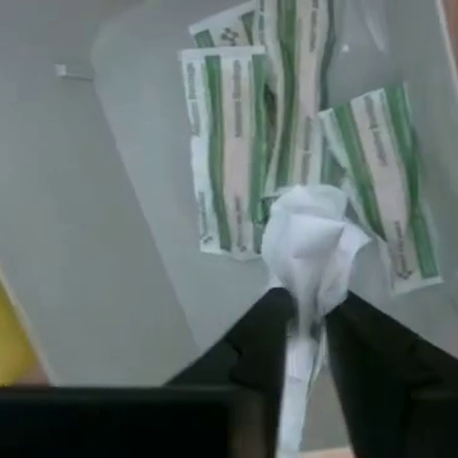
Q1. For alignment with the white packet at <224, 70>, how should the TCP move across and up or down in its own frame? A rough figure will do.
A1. It's 3 centimetres to the left and 6 centimetres up in the gripper's frame.

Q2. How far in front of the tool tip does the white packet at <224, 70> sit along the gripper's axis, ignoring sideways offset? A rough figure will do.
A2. The white packet at <224, 70>: 8 centimetres.

